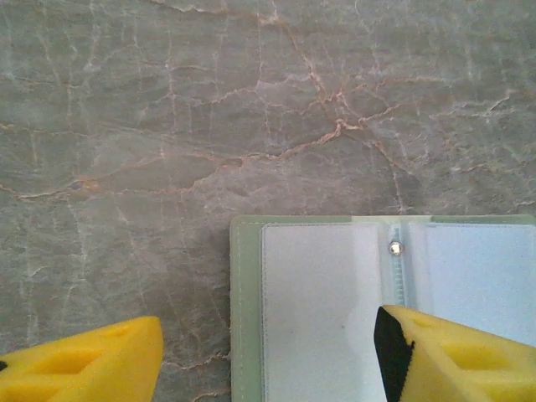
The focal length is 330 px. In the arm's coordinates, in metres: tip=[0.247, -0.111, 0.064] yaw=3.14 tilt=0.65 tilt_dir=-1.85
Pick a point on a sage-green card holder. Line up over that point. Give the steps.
Sage-green card holder: pixel (313, 278)
Spot straight below the gripper: (244, 300)
Error right in the image ≈ 0.032 m
Error up in the image ≈ 0.009 m
Image right, in the arm's axes = (cos(yaw), sin(yaw)) = (cos(3.14), sin(3.14)) = (-1.000, 0.002)
Image up, in the arm's axes = (-sin(yaw), cos(yaw)) = (-0.002, -1.000)
Move = error right × image right + error up × image up = 0.032 × (-1.000, 0.002) + 0.009 × (-0.002, -1.000) = (-0.032, -0.009) m
Goal = tip + move = (0.247, -0.111) + (-0.032, -0.009) = (0.215, -0.120) m
Distance to move = √((-0.032)² + (-0.009)²) = 0.033 m
Lined up before the move (within 0.02 m)? 0.033 ≥ 0.02, so no
